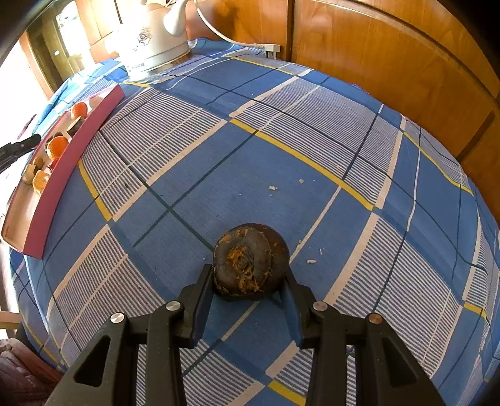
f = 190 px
Input: I'd like the distance from the camera to the blue checked cloth.
Output: 6.4 in
Input: What would you say the width of the dark brown round fruit is?
Output: 1.7 in
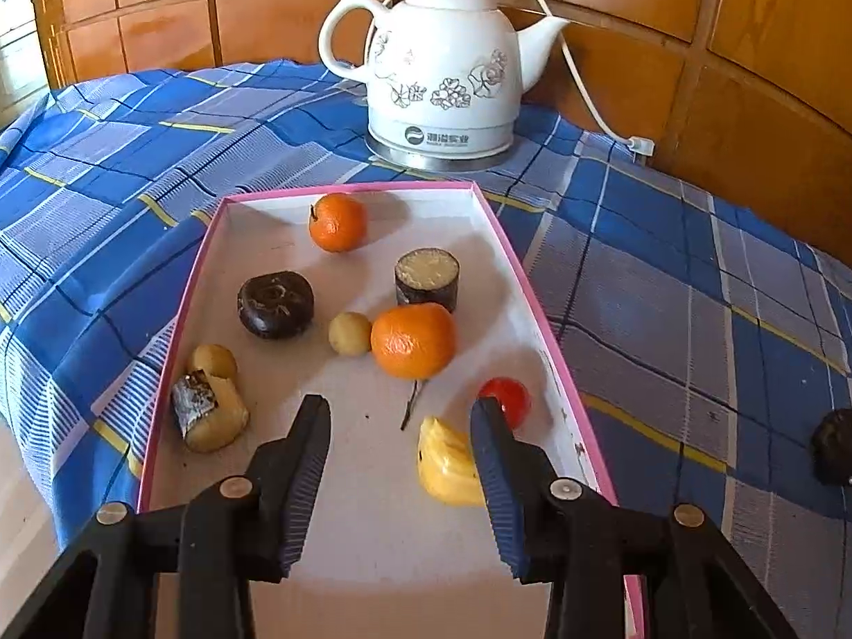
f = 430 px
Input: I'd like the distance from the camera to the cut chunk.
Output: 6.3 in
Input: What would you say the width of the dark wrinkled fruit is?
Output: 1.6 in
